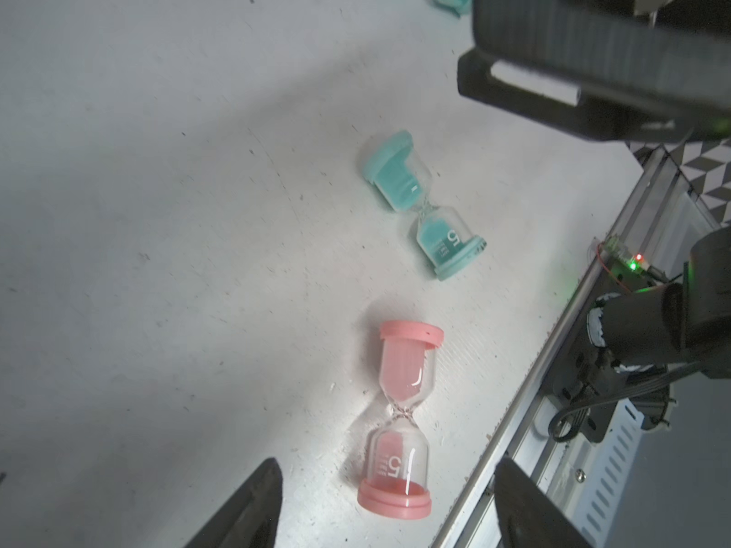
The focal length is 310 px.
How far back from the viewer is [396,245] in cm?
25.4

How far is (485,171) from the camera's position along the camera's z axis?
317 millimetres

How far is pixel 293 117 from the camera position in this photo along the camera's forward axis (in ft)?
0.827

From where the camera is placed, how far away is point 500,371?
10.22 inches

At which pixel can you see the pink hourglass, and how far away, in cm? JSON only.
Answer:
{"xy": [402, 421], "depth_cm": 19.5}

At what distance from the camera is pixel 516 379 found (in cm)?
26.4

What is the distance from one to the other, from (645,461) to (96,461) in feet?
1.449

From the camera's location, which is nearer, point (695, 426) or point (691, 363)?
point (691, 363)

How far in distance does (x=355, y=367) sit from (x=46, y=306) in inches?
7.21

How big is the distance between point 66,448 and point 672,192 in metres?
0.680

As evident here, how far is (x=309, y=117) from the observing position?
0.257m

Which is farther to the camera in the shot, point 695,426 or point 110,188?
point 695,426

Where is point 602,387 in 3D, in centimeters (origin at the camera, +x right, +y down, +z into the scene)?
(20.7, 9.3, 26.5)

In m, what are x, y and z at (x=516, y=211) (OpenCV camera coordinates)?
(0.155, -0.059, 0.318)

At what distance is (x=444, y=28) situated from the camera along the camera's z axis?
1.159 ft

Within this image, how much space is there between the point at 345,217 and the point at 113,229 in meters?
0.151

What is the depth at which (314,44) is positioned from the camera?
0.279 m

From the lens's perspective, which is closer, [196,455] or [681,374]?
[196,455]
